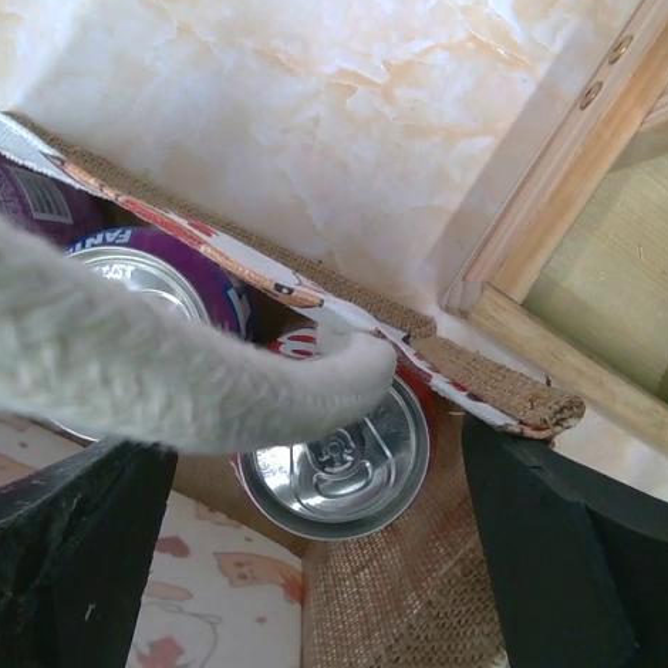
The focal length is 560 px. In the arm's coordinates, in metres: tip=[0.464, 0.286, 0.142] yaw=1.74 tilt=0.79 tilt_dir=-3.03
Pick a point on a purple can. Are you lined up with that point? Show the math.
Purple can: at (46, 206)
Spot straight below the gripper: (311, 352)
Gap right in the image: about -0.091 m
Gap up in the image: about 0.058 m
Image right, in the arm's axes = (cos(yaw), sin(yaw)) = (cos(1.74), sin(1.74)) = (-0.168, 0.986)
Image up, in the arm's axes = (-sin(yaw), cos(yaw)) = (-0.986, -0.168)
Move = gap right * image right + gap up * image up = -0.091 * (-0.168, 0.986) + 0.058 * (-0.986, -0.168) = (-0.042, -0.099) m
New position = tip + move = (0.464, 0.286) + (-0.042, -0.099) = (0.422, 0.187) m
Distance to move = sqrt((-0.042)^2 + (-0.099)^2) = 0.108 m
Lined up (within 0.02 m)? 0.108 >= 0.02, so no
